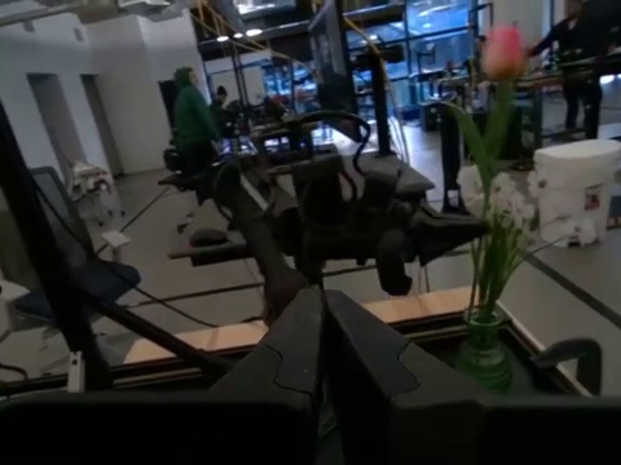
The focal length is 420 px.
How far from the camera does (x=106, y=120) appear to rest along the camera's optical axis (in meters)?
5.443

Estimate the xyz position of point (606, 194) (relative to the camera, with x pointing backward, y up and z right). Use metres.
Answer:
(-2.742, 0.238, 1.844)

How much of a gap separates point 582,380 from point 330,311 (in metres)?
0.684

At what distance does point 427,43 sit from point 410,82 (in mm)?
458

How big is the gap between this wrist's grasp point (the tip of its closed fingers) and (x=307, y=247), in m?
0.411

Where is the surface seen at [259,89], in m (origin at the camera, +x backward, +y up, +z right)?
(-5.012, 1.710, -0.621)

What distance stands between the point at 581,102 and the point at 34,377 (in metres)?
4.943

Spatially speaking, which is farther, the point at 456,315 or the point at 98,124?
the point at 98,124

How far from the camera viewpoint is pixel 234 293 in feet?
9.562

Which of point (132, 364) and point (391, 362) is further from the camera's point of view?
point (132, 364)

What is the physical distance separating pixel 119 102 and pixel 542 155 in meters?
4.945

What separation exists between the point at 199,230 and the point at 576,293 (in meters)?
2.096

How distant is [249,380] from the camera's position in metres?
0.060

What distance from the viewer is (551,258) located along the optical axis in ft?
9.003

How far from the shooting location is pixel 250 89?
16.443 ft

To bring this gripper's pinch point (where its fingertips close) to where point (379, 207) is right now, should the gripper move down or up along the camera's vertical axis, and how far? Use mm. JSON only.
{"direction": "up", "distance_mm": 48}

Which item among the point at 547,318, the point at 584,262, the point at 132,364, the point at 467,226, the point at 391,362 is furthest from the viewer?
the point at 584,262

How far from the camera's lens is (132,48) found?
5.243 meters

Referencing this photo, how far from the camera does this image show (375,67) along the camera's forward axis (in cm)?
136.9

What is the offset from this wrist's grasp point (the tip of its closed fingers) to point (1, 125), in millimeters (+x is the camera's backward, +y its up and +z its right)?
(-454, 170, -440)

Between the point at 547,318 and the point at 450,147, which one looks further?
the point at 450,147

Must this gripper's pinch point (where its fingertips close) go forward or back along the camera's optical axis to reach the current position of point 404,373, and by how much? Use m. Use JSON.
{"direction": "back", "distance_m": 0.046}

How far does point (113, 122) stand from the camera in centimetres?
544.3

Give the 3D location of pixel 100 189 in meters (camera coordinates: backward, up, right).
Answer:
(-4.912, 0.523, -2.544)

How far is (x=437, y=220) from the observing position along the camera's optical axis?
47.1 centimetres

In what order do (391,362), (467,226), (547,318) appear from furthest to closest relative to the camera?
(547,318) > (467,226) > (391,362)

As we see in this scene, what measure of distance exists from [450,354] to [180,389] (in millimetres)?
462
